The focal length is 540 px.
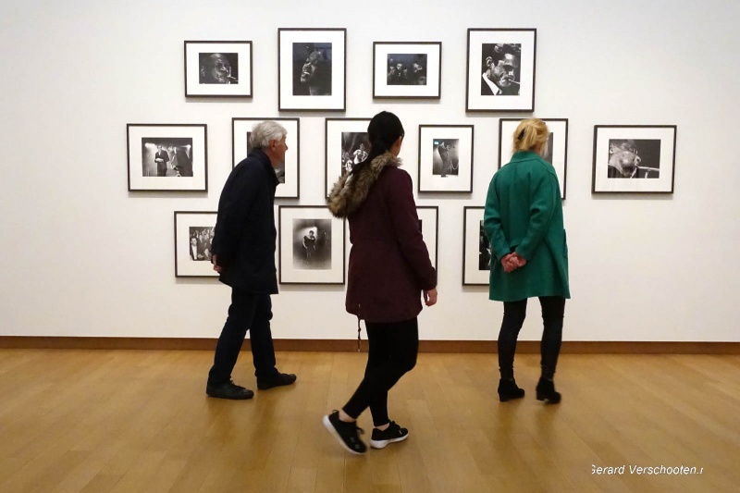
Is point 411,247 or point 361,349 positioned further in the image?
point 361,349

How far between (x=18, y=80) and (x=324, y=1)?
2.65 m

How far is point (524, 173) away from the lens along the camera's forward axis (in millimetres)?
3293

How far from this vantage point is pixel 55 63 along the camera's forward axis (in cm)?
456

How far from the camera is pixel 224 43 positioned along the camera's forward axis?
14.8 feet

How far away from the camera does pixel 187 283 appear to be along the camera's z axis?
4688 mm

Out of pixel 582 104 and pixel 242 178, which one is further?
pixel 582 104

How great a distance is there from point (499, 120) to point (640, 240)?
159 centimetres

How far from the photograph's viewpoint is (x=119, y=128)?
460 centimetres

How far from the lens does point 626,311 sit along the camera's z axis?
4.69 m

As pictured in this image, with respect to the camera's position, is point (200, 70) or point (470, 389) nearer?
point (470, 389)

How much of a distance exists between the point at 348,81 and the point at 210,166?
54.0 inches

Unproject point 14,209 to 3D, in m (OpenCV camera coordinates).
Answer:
(-3.04, -0.32, 4.66)

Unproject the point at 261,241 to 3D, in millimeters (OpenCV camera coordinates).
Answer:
(-674, -29, 3375)

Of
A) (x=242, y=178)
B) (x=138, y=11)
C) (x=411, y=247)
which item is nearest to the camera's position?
(x=411, y=247)

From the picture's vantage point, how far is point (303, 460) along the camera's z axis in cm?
260

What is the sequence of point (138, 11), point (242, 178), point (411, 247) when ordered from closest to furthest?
1. point (411, 247)
2. point (242, 178)
3. point (138, 11)

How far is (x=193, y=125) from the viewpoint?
458cm

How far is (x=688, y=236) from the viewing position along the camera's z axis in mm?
4664

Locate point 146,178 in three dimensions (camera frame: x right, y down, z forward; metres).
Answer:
(-1.89, -0.57, 4.62)

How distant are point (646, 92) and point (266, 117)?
319cm

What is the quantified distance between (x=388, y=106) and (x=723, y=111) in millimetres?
2834

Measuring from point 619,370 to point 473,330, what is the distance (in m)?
1.17
